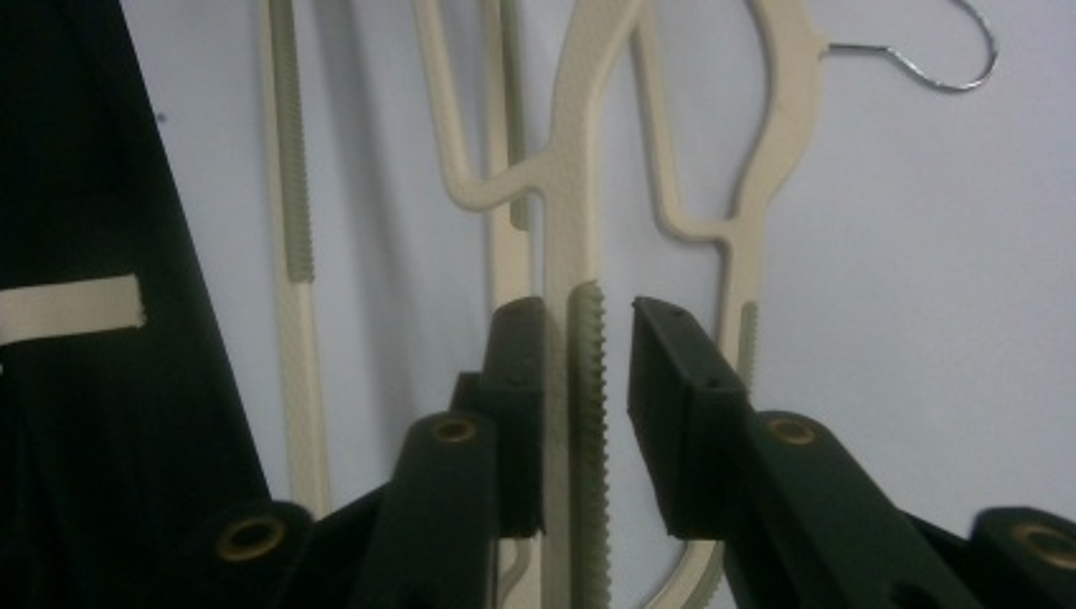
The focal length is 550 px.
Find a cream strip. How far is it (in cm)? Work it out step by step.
Position in the image: (77, 305)
Opposite edges: (66, 281), (73, 334)
Size in pixels = √((73 - 66)² + (334 - 281)²) = 53 px
True size ≈ 1.6 cm
Depth = focal length × true size / size in pixels = 550 × 1.6 / 53 = 16.6 cm
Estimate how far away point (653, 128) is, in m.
0.195
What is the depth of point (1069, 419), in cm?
19.2
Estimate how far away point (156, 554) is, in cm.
15.2
